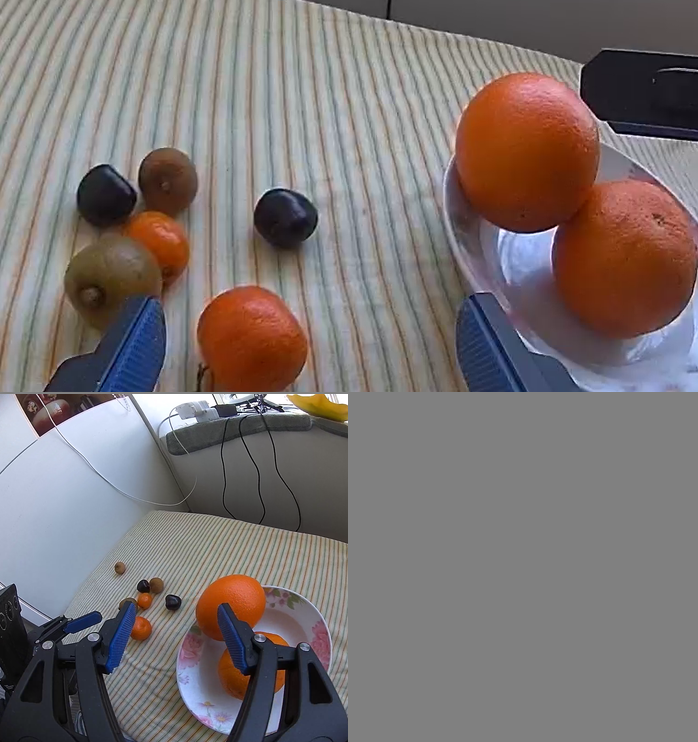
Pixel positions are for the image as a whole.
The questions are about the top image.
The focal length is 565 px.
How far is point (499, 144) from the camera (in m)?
0.212
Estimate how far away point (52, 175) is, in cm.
22.2
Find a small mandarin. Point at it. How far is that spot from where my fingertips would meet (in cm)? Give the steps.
Where the fingertips would meet: pixel (310, 300), depth ≈ 13.1 cm
Small mandarin: pixel (157, 243), depth ≈ 19.7 cm
Ahead = object depth - fingertip depth = 19.7 - 13.1 = 6.6 cm
Right of the fingertips ≈ -5.5 cm
Down from the fingertips ≈ -0.2 cm
Straight-line distance = √(ahead² + right² + down²) = √(6.6² + (-5.5)² + (-0.2)²) = 8.6 cm
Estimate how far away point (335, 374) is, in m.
0.191
